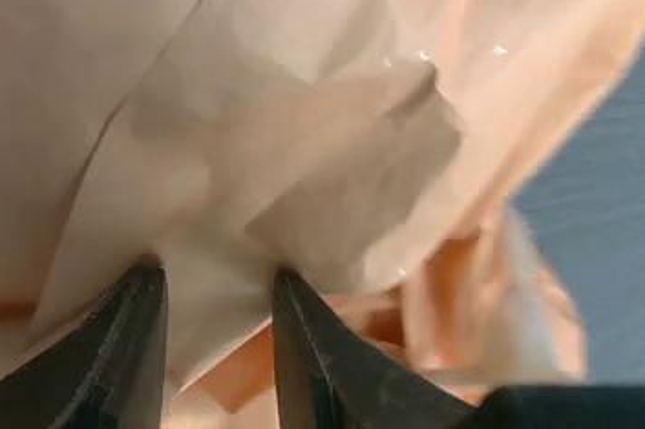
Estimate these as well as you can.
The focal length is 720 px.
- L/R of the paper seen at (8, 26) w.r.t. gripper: left
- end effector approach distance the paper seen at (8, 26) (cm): 1.8
